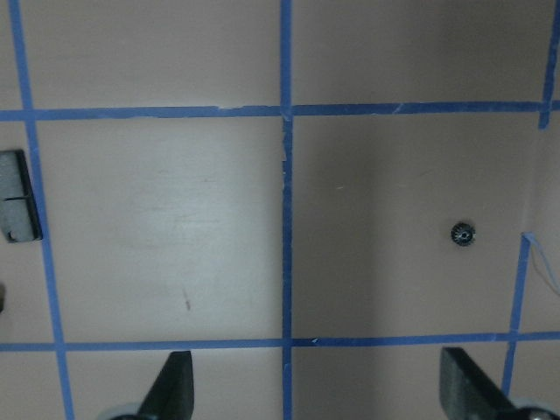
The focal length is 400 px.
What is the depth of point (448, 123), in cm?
36.2
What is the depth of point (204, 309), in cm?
40.0
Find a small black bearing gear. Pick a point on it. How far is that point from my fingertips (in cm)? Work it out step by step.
Where the fingertips would meet: at (313, 356), depth ≈ 16.0 cm
Small black bearing gear: at (464, 234), depth ≈ 38.5 cm
Ahead = object depth - fingertip depth = 38.5 - 16.0 = 22.5 cm
Right of the fingertips ≈ 16.0 cm
Down from the fingertips ≈ -3.5 cm
Straight-line distance = √(ahead² + right² + down²) = √(22.5² + 16.0² + (-3.5)²) = 27.8 cm
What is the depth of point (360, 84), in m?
0.353
